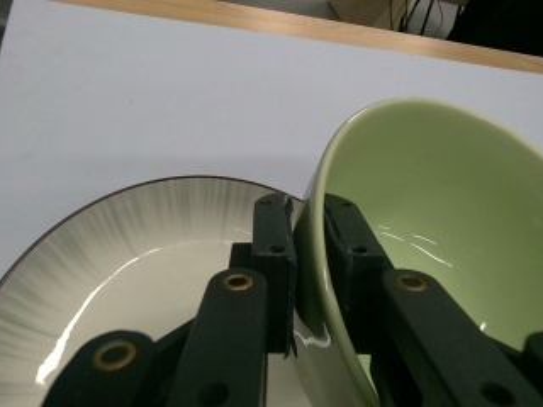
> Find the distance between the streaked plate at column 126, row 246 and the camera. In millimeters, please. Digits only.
173
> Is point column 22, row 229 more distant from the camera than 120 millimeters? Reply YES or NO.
YES
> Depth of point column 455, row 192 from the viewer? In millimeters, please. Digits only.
135
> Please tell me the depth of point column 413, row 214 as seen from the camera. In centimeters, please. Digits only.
14.4
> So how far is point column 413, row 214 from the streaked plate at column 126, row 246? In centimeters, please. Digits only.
12.8
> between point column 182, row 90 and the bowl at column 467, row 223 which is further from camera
point column 182, row 90
